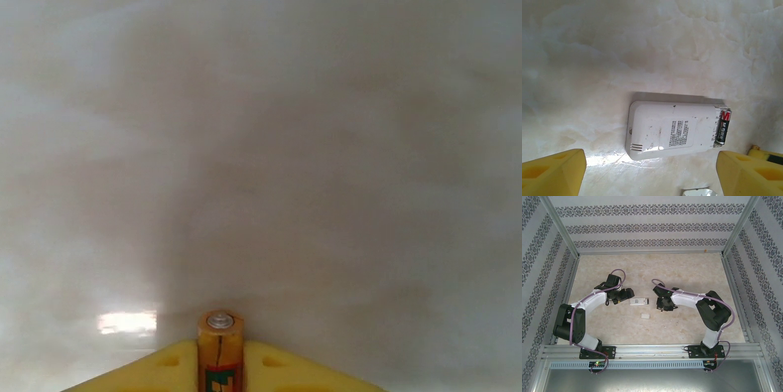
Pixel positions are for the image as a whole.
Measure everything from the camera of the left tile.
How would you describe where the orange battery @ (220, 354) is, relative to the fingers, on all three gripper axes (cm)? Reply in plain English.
It needs 0.1 centimetres left, 1.0 centimetres up and 0.7 centimetres back.
